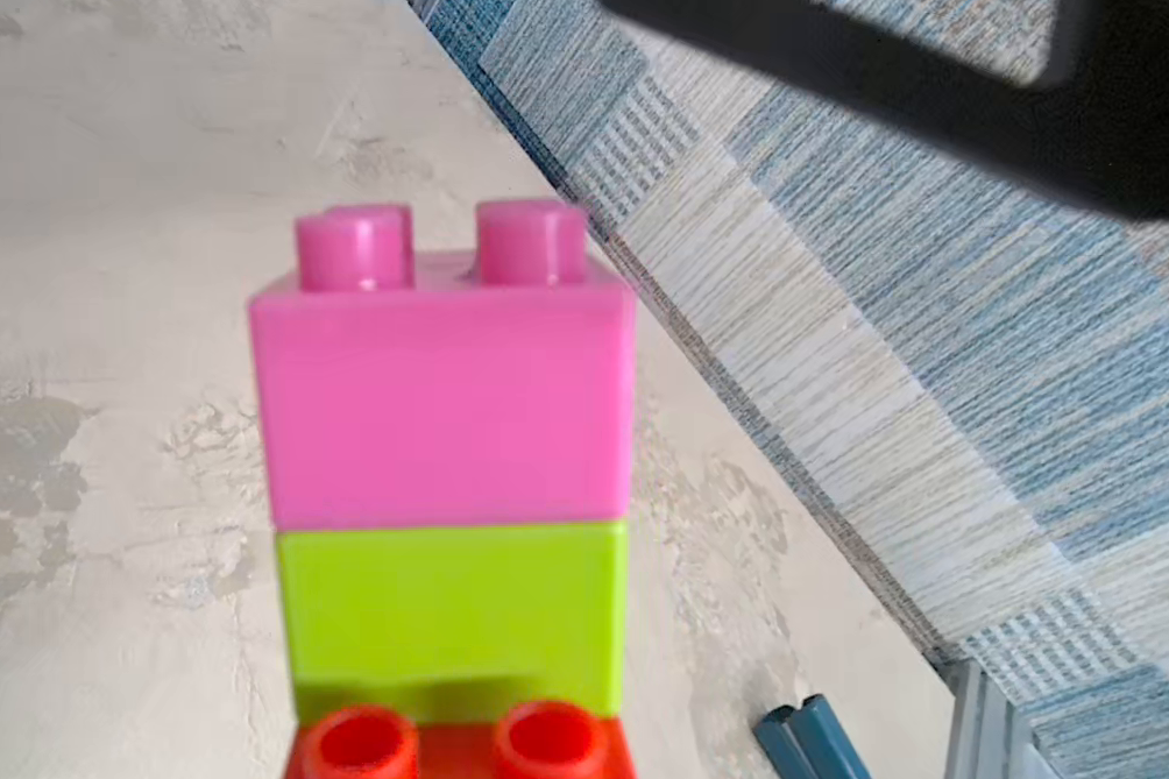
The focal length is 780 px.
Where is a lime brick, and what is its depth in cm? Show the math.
Pixel: (434, 621)
Edge pixels: (286, 630), (622, 619)
Size in the image = sqrt((622 - 286)**2 + (630 - 619)**2) = 336 px
Physical size ~ 3.1 cm
Depth = focal length * physical size / size in the image = 780 * 3.1 / 336 = 7.2 cm
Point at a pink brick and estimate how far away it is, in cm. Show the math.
Pixel: (443, 374)
Edge pixels: (256, 372), (633, 359)
Size in the image = sqrt((633 - 256)**2 + (372 - 359)**2) = 377 px
Physical size ~ 3.1 cm
Depth = focal length * physical size / size in the image = 780 * 3.1 / 377 = 6.4 cm
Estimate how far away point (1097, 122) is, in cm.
9.9
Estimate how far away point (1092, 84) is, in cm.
9.8
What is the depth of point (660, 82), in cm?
62.2
